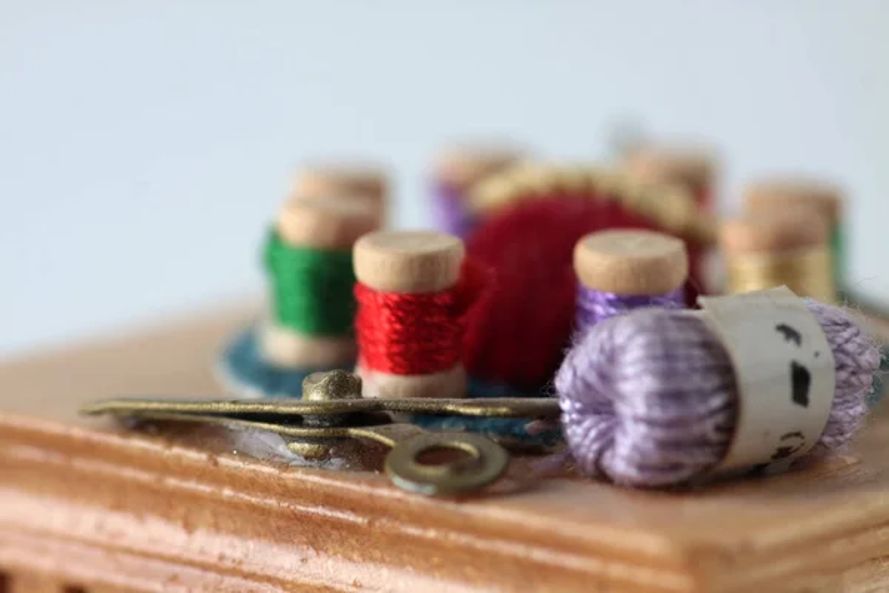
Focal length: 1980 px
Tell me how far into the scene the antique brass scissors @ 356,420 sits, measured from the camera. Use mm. 79 millimetres, roughly.
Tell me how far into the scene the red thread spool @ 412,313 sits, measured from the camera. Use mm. 80 millimetres, roughly.
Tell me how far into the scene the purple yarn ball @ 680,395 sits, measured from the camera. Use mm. 72 millimetres, roughly.
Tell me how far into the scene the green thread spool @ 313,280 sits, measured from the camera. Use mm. 88 millimetres, roughly.
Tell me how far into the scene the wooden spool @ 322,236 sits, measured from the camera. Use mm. 88 millimetres, roughly.
